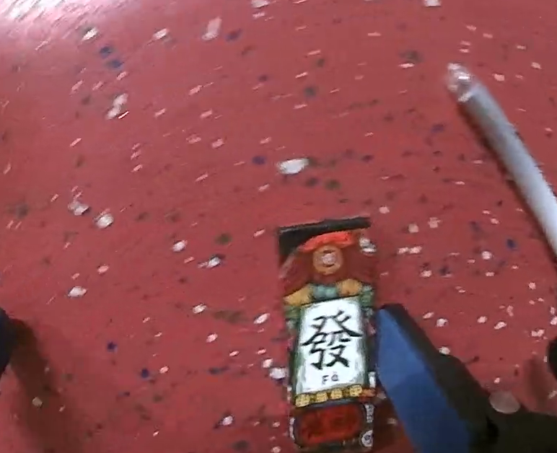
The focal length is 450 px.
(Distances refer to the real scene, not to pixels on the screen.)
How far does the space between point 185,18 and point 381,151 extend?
0.210 ft

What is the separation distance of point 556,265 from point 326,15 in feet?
0.371

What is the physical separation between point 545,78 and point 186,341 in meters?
0.144

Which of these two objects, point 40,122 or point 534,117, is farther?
point 534,117

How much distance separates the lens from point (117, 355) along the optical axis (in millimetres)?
111

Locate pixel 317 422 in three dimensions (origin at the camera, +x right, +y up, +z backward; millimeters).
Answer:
(11, -48, -102)

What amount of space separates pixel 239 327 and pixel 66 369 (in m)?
0.050

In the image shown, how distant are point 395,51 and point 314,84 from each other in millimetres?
28

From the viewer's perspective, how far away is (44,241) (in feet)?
0.345

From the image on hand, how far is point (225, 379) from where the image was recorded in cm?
11.6

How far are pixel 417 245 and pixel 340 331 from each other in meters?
0.036

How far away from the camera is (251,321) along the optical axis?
11.6 centimetres

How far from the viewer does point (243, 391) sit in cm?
11.8

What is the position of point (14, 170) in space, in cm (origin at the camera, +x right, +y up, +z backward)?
(-7.0, 1.4, -10.2)

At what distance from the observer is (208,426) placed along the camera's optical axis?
117 mm

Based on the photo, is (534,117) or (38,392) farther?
(534,117)

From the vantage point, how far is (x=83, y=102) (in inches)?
4.10

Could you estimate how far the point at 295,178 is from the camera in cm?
11.5

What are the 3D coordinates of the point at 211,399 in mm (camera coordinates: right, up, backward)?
(-17, -48, -116)

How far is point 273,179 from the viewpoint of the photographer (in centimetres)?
11.4
